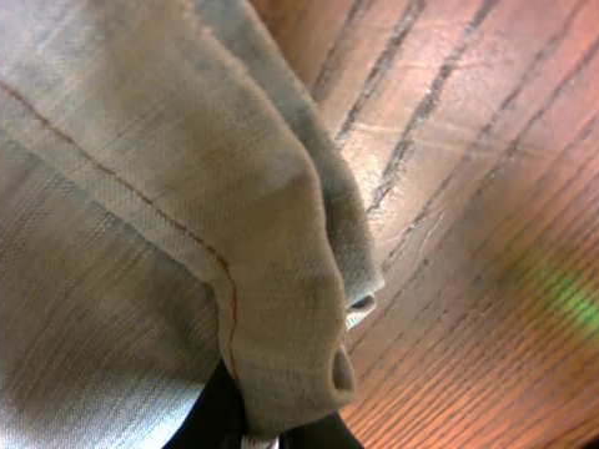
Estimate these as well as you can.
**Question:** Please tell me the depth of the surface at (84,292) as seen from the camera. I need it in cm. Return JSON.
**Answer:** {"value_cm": 7.2}

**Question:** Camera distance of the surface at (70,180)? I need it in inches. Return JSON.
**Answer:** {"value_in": 2.5}

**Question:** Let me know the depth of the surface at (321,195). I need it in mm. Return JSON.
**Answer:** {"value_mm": 71}

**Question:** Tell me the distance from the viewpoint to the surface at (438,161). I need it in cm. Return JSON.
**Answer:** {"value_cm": 7.7}

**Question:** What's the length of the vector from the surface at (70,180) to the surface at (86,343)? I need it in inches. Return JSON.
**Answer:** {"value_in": 1.4}

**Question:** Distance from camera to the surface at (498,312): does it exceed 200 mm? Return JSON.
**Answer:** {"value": false}

